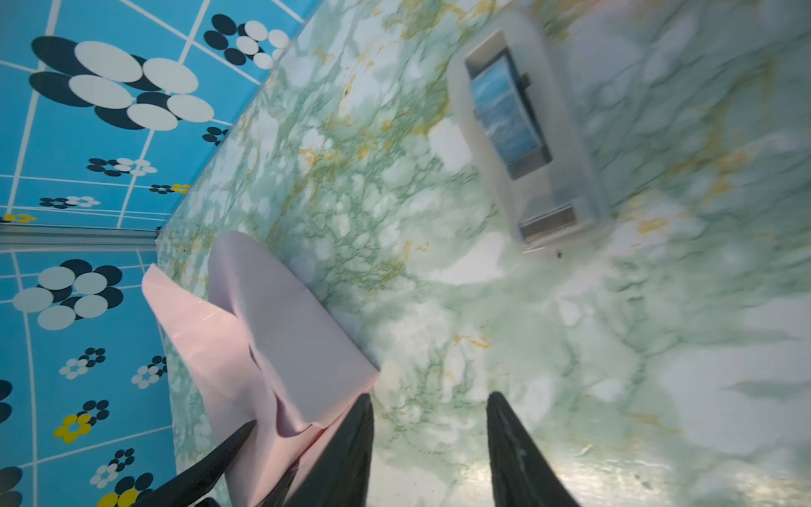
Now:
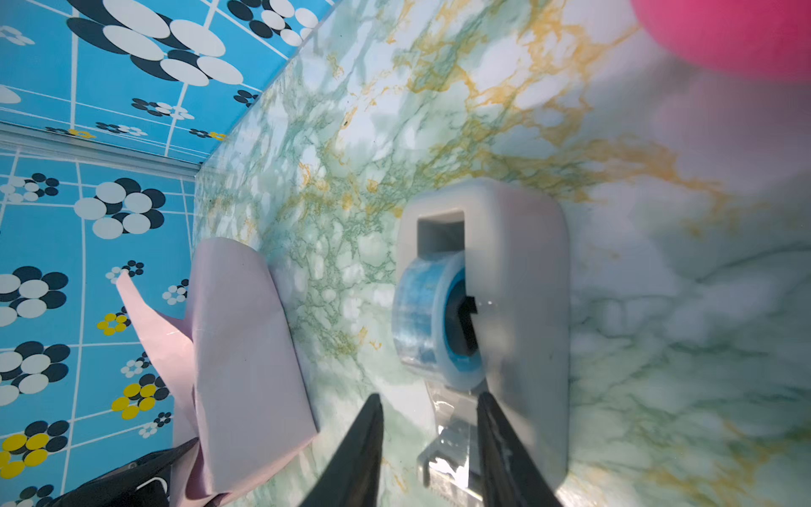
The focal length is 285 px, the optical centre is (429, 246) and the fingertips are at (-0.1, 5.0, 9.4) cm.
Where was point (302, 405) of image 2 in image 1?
[355, 353]
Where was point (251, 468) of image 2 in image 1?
[331, 401]
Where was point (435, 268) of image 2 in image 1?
[492, 70]
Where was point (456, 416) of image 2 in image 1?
[533, 198]
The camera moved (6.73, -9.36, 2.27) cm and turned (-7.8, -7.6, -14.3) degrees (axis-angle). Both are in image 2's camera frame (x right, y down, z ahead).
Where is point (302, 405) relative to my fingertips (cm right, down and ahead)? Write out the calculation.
Match in image 1: (355, 353)
Lens distortion: small
Corrected for the turn = (355, 353) rotated by (7.8, 7.6, 14.3) degrees = (378, 293)
Parallax in y = 293 − 405 = -112 px
Pixels from centre = 293 − 246 = 47 px
Depth = (focal length × move down − pixels from centre × move ahead) / parallax = (285 × (-9.36) − 47 × 2.27) / (-112) = (-2667.6 − 106.69) / (-112) = -2774.29 / (-112) = 24.8 cm
Right of the camera ≈ -11.2 cm
Down from the camera ≈ 13.2 cm
Offset = (right, down, depth) − fingertips = (-11.2, 13.2, 24.8) − (-0.1, 5.0, 9.4) = (-11.1, 8.2, 15.4) cm
Between the fingers? no
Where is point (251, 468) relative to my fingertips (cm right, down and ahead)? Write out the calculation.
Match in image 1: (331, 401)
Lens distortion: small
Corrected for the turn = (331, 401) rotated by (7.8, 7.6, 14.3) degrees = (348, 328)
Parallax in y = 328 − 468 = -140 px
Pixels from centre = 328 − 246 = 82 px
Depth = (focal length × move down − pixels from centre × move ahead) / parallax = (285 × (-9.36) − 82 × 2.27) / (-140) = (-2667.6 − 186.14) / (-140) = -2853.74 / (-140) = 20.4 cm
Right of the camera ≈ -13.0 cm
Down from the camera ≈ 15.1 cm
Offset = (right, down, depth) − fingertips = (-13.0, 15.1, 20.4) − (-0.1, 5.0, 9.4) = (-12.9, 10.1, 11.0) cm
Between the fingers? no
